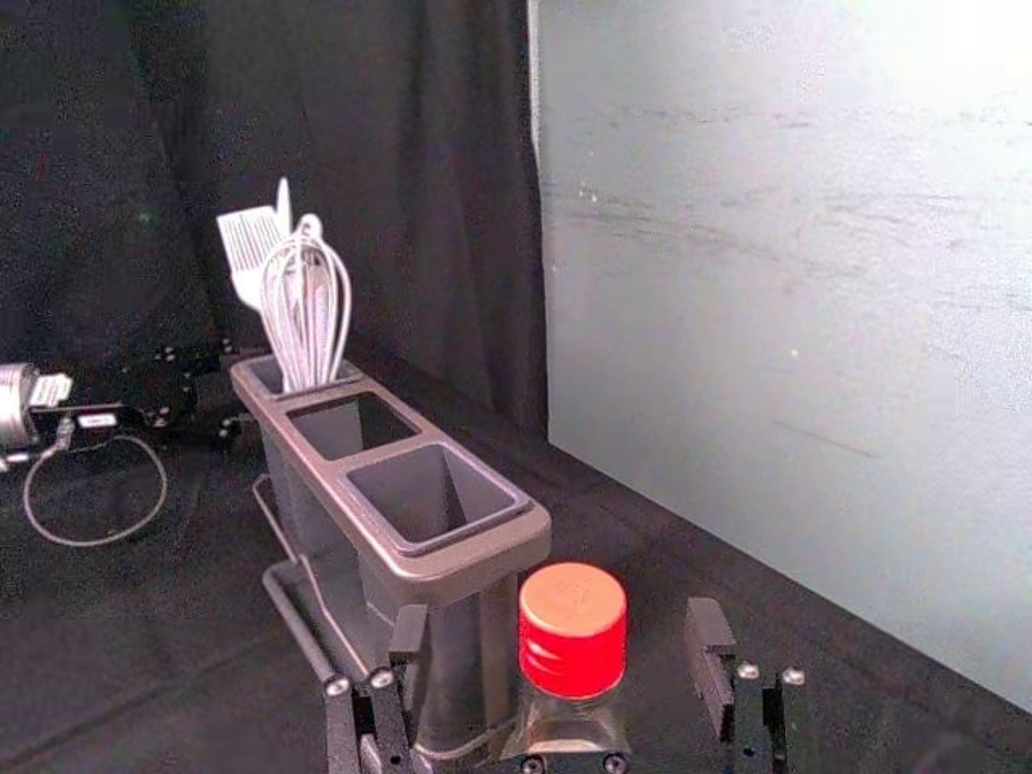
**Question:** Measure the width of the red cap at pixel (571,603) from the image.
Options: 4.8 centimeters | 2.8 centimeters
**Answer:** 2.8 centimeters

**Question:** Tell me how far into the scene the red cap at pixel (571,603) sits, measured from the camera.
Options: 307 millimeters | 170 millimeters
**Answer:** 170 millimeters

